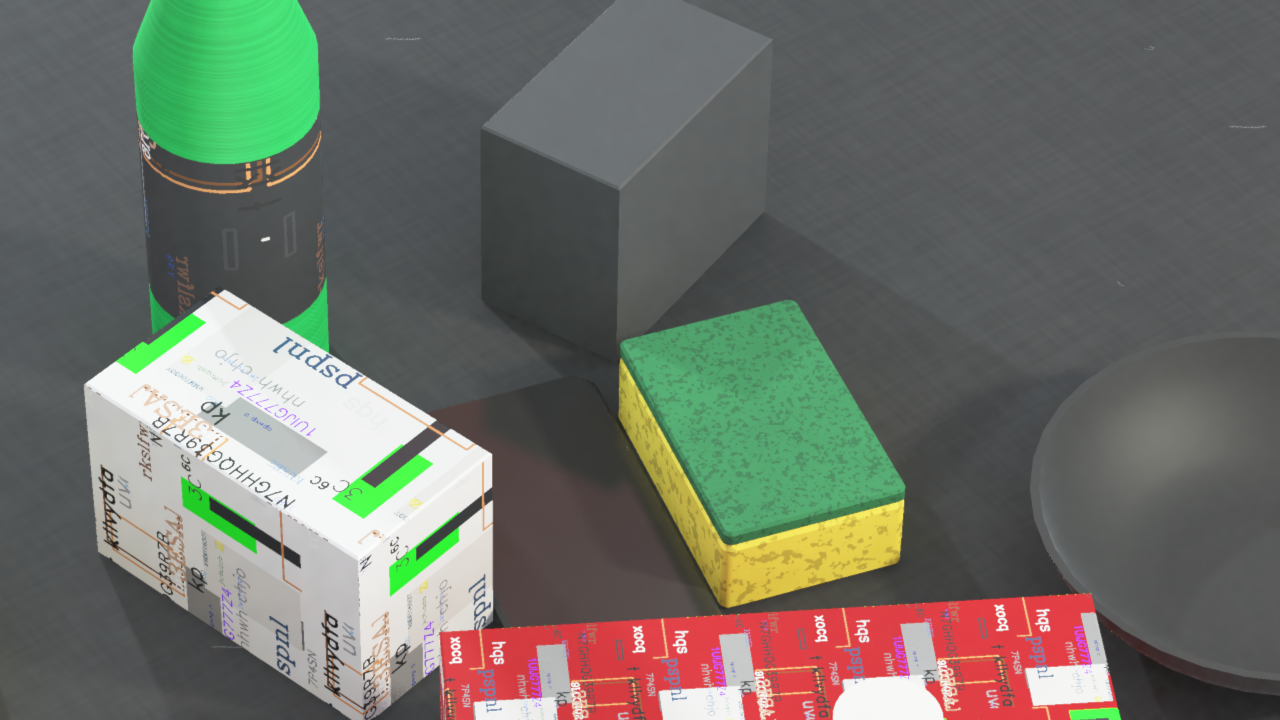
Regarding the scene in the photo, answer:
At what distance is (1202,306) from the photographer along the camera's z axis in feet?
5.444

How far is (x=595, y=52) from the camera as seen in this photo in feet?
5.344

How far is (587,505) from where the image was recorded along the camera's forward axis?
1.570 meters

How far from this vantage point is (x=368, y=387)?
4.952 ft

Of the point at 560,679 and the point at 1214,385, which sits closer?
the point at 560,679

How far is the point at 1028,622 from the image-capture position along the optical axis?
145.5 cm

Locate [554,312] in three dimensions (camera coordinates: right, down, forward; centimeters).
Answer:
(-3.0, -1.6, 163.5)

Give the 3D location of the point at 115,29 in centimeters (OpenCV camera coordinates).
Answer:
(-19.5, -12.3, 176.0)

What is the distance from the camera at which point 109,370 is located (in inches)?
59.57

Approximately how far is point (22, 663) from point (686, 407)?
9.18 inches

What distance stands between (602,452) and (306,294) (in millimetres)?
113

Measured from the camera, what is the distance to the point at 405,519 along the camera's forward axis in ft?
4.813

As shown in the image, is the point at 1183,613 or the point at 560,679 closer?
the point at 560,679

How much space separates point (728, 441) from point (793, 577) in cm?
5.0

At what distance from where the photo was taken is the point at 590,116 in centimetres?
160.4

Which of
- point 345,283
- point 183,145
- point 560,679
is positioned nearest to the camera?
point 560,679
